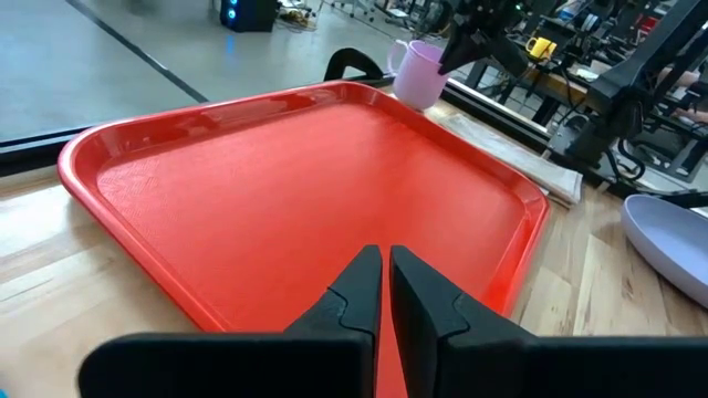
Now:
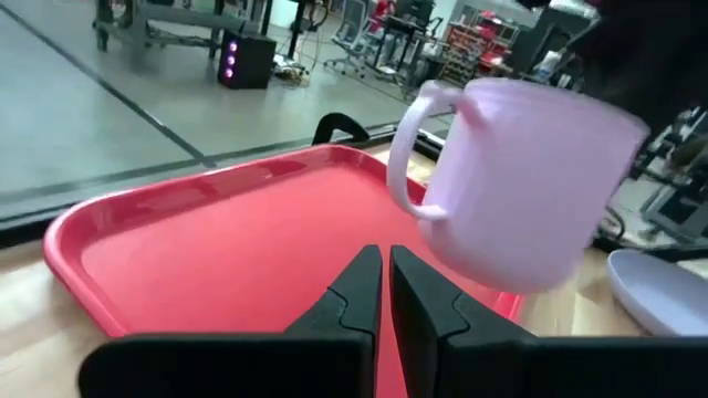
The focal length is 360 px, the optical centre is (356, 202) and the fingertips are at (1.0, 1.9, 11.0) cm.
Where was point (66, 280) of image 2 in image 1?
[85, 201]
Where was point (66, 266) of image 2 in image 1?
[83, 189]
